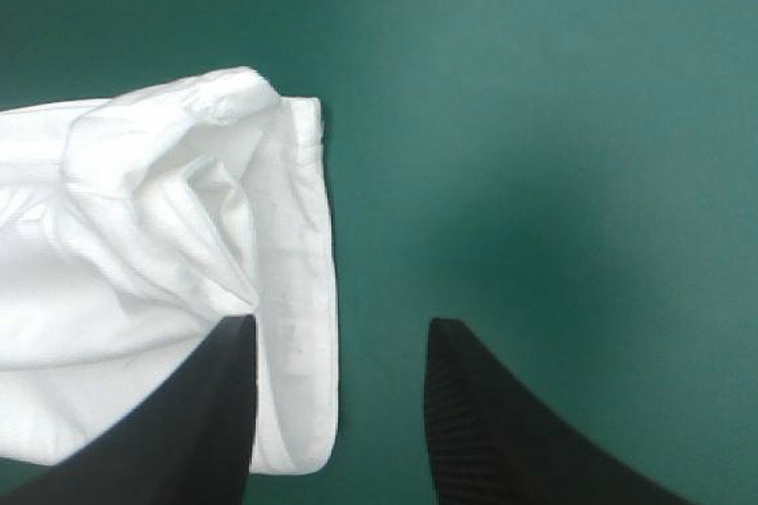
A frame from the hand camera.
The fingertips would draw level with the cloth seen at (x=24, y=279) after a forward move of 12.9 centimeters.
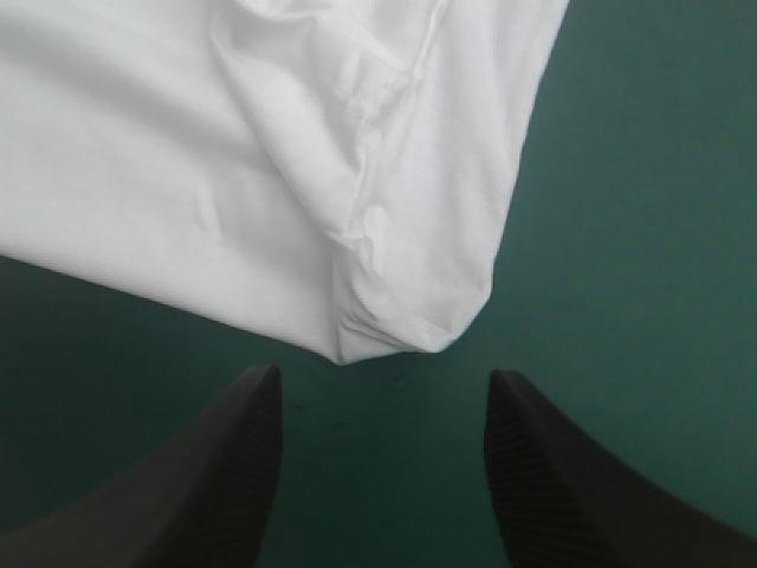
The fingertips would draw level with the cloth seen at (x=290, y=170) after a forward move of 12.5 centimeters.
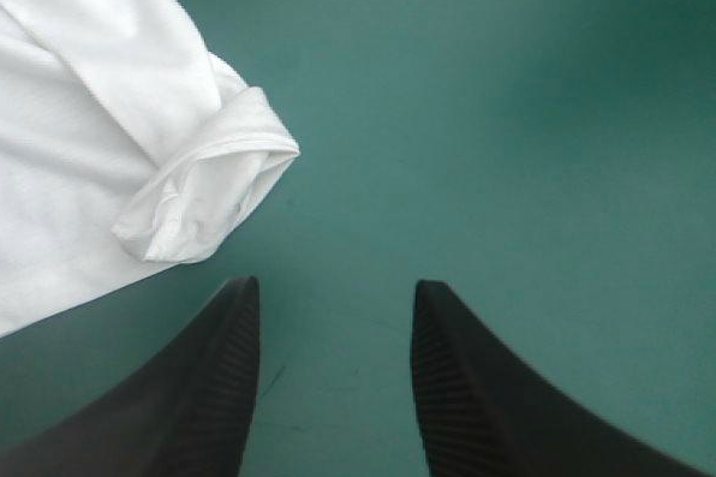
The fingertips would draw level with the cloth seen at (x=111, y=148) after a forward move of 15.4 centimeters.
